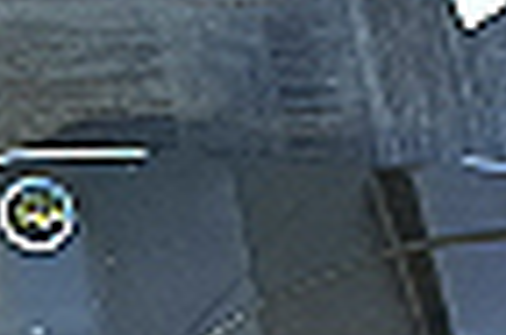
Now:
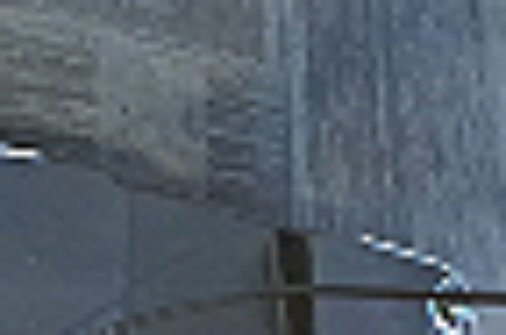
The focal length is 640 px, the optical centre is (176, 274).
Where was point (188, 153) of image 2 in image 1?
[264, 107]
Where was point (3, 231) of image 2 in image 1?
[131, 230]
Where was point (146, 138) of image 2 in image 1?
[220, 102]
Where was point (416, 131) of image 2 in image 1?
[489, 31]
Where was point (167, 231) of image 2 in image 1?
[273, 195]
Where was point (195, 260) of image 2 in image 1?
[305, 217]
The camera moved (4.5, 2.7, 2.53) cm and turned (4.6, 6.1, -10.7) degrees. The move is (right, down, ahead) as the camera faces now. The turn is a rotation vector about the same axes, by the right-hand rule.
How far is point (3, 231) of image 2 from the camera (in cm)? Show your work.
In image 1: (131, 230)
Lens distortion: small
Without the rotation = (131, 230) rotated by (-4.6, -6.1, 10.7) degrees = (67, 267)
Disparity in x = 67 − 3 = 64 px
Pixels from centre = 67 − 176 = -109 px
Depth = (focal length × move right − pixels from centre × move ahead) / disparity = (640 × 4.5 − (-109) × 2.53) / 64 = (2880 − (-275.77)) / 64 = 3155.77 / 64 = 49.3 cm
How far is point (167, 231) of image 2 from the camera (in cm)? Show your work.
In image 1: (273, 195)
Lens distortion: small
Without the rotation = (273, 195) rotated by (-4.6, -6.1, 10.7) degrees = (212, 260)
Disparity in x = 212 − 167 = 45 px
Pixels from centre = 212 − 176 = 36 px
Depth = (focal length × move right − pixels from centre × move ahead) / disparity = (640 × 4.5 − 36 × 2.53) / 45 = (2880 − 91.08) / 45 = 2788.92 / 45 = 62.0 cm
